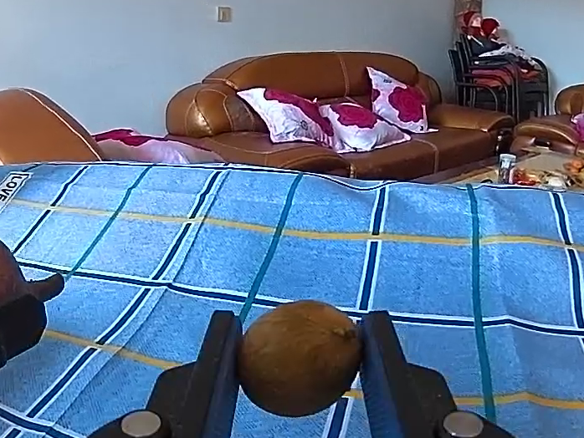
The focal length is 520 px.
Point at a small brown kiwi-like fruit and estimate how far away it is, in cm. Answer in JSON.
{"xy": [300, 354], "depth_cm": 10.3}
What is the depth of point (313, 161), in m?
2.230
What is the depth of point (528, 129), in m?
3.128
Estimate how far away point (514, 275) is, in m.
0.349
